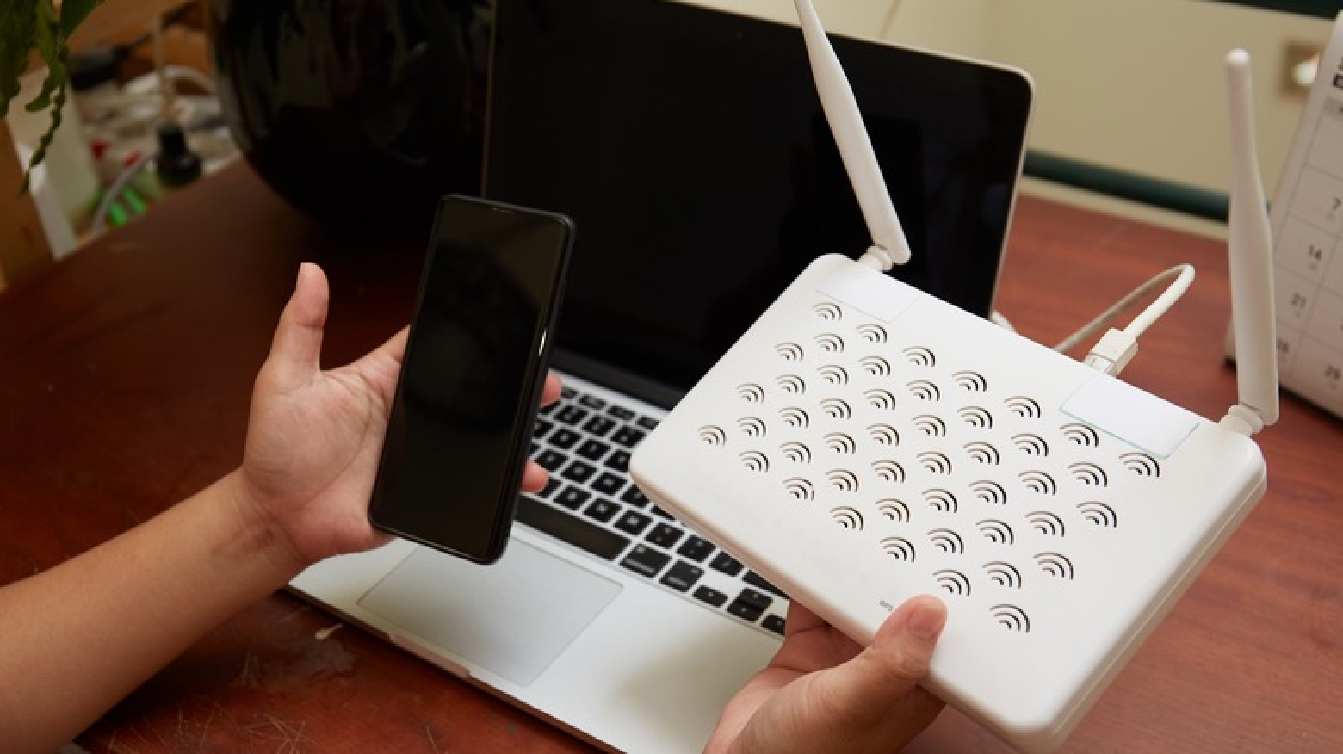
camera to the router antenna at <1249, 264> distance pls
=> 749 mm
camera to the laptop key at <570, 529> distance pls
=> 975 mm
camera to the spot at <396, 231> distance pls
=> 1208 mm
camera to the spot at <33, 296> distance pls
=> 1179 mm
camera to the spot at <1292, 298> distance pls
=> 1023 mm
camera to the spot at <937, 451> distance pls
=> 799 mm
